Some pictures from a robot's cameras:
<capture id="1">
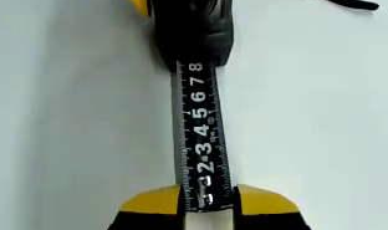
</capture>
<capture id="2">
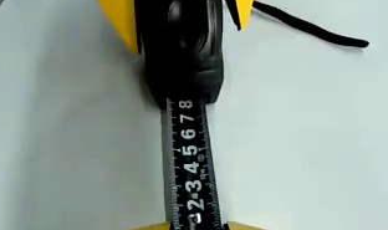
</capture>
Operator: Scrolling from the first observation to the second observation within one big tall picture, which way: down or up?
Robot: up
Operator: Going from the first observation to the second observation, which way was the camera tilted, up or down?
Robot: up
